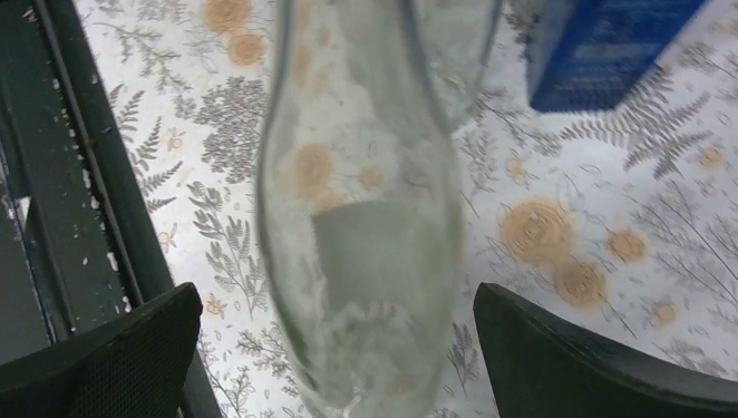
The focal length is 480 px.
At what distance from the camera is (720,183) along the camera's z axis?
32.0cm

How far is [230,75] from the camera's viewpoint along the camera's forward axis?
371 millimetres

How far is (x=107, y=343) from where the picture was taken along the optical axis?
3.56 inches

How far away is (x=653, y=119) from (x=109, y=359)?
356mm

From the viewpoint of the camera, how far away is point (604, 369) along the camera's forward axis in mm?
83

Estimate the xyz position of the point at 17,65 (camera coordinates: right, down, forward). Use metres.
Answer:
(-0.293, -0.120, 0.389)

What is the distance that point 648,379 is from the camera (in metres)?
0.076

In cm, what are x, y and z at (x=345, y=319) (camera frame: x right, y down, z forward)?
(-1.6, 7.1, 30.6)

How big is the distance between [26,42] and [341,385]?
0.383 meters

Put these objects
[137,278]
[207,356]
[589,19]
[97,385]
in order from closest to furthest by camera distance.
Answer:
[97,385], [589,19], [207,356], [137,278]

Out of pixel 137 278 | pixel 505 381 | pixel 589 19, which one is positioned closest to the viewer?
pixel 505 381

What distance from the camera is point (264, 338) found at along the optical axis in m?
0.312

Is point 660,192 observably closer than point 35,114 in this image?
Yes

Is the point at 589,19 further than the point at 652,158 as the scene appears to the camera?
No

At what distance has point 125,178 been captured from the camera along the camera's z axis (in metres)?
0.355

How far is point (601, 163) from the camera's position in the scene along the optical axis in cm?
32.9

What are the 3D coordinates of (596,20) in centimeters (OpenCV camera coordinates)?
(11.2, -9.3, 25.0)

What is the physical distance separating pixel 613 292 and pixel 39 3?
1.655 feet

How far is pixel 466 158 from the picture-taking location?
13.28 inches

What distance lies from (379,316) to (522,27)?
0.232 m

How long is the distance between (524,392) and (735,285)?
265 mm

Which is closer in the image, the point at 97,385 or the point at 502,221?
the point at 97,385

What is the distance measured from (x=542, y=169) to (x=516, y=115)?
1.69 inches
